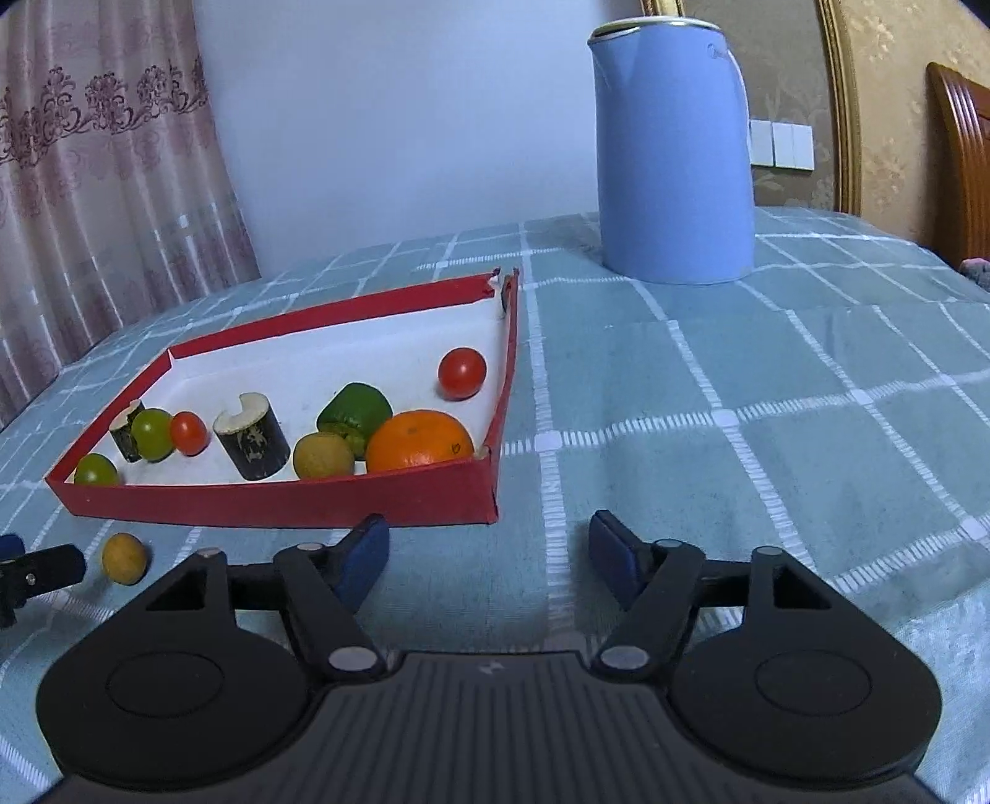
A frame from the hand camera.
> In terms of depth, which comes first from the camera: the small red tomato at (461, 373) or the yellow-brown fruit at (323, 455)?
The yellow-brown fruit, it seems.
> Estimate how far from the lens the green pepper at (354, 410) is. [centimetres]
Roughly 21.4 centimetres from the viewpoint.
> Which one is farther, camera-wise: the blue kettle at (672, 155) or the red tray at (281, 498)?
The blue kettle is more distant.
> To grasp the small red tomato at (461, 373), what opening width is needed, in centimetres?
I'd say 2.6 centimetres.
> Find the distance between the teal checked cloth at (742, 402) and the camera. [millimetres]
The teal checked cloth at (742, 402) sits about 210 millimetres away.
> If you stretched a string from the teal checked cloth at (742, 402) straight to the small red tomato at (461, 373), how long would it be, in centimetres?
Straight line: 14.8 centimetres.
